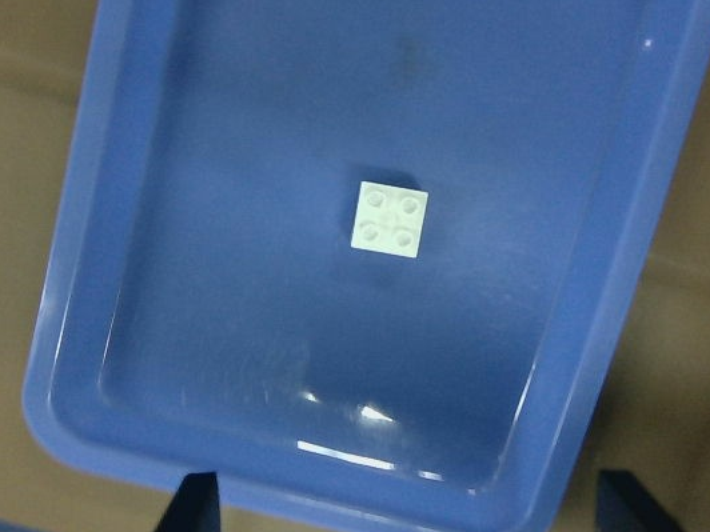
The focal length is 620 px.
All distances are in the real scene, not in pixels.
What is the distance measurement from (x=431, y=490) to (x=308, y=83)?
0.228m

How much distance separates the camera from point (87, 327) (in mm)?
316

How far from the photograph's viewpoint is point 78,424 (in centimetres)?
30.7

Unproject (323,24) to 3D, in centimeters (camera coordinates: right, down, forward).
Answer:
(-1.6, -12.6, 31.9)

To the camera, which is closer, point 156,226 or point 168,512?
point 168,512

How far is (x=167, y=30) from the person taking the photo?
11.62 inches

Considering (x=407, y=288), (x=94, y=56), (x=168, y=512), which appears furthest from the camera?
(x=407, y=288)

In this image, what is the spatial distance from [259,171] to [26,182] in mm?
126

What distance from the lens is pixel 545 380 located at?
0.332 meters

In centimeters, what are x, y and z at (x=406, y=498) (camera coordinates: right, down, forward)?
(2.7, 12.3, 32.9)

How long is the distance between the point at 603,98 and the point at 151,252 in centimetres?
25.7

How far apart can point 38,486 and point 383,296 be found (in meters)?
0.227

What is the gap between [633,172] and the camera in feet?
1.013

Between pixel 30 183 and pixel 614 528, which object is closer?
pixel 614 528

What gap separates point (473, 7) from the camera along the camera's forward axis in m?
0.319

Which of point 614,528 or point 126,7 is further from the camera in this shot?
point 126,7

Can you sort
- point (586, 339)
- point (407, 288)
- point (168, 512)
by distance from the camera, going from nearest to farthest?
point (168, 512), point (586, 339), point (407, 288)

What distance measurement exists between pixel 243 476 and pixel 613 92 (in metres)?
0.278

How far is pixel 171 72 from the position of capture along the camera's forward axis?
0.306m

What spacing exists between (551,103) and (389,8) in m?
0.100

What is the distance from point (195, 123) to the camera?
12.76 inches

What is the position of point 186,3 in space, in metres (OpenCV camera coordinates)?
(-0.082, -0.128, 0.300)

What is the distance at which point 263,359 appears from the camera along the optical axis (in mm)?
345
